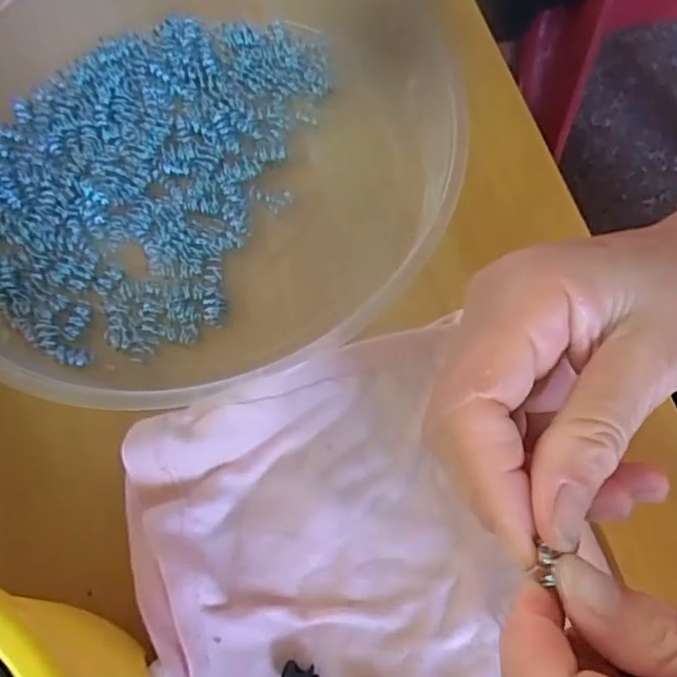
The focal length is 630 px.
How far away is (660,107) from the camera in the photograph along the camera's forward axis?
0.946 meters

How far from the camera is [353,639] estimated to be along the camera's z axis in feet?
0.703

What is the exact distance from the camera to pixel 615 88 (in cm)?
96.0

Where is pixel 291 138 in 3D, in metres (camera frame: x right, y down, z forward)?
(-0.021, -0.092, 0.306)

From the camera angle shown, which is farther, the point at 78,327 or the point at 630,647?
the point at 78,327

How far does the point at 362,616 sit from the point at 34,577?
0.125m

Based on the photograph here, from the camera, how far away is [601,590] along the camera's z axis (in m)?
0.146

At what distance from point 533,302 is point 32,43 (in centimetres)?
31.3

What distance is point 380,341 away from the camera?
0.801ft

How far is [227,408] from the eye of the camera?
228mm

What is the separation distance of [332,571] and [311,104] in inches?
8.47

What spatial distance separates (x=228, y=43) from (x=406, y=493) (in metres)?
0.239

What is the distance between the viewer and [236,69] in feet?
1.064

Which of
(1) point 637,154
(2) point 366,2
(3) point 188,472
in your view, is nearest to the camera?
(3) point 188,472

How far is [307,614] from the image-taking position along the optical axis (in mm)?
218

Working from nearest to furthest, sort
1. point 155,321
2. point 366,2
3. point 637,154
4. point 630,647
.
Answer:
1. point 630,647
2. point 155,321
3. point 366,2
4. point 637,154

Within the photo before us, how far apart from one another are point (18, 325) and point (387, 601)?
19.2 cm

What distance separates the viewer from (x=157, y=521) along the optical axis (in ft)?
0.715

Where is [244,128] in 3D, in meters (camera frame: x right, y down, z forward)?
(-0.044, -0.097, 0.311)

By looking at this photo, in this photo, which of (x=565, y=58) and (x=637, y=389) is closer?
(x=637, y=389)

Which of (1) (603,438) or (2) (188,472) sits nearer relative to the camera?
(1) (603,438)

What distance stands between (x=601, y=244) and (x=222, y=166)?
185 millimetres

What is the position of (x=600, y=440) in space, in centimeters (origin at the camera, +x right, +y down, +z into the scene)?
(6.8, 2.7, 15.8)
